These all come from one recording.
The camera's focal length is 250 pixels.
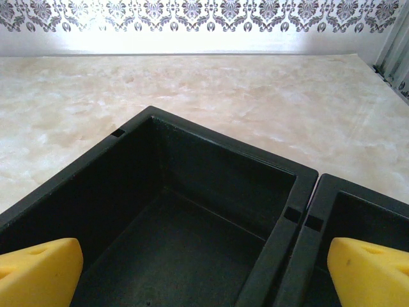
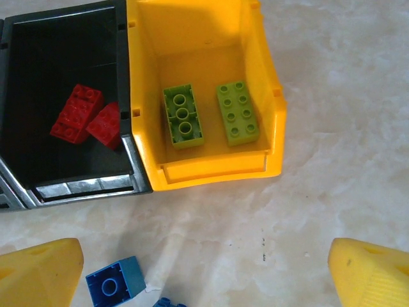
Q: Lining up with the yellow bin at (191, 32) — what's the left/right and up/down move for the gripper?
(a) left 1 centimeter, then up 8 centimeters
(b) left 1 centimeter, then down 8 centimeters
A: a
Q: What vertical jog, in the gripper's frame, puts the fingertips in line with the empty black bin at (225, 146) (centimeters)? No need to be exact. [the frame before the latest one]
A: up 1 centimeter
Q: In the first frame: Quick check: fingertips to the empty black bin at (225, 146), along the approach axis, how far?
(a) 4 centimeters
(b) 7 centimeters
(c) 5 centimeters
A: b
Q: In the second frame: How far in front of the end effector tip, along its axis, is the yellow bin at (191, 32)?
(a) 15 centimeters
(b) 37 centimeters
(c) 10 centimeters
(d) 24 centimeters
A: d
